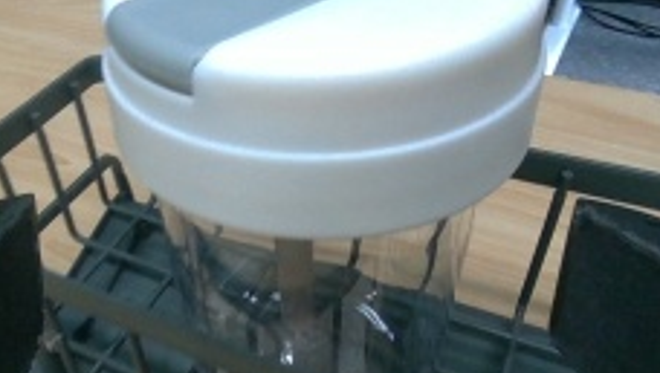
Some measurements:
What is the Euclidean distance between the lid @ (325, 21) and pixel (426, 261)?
about 2.0 inches

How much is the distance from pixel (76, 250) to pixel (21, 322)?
about 8.5 inches

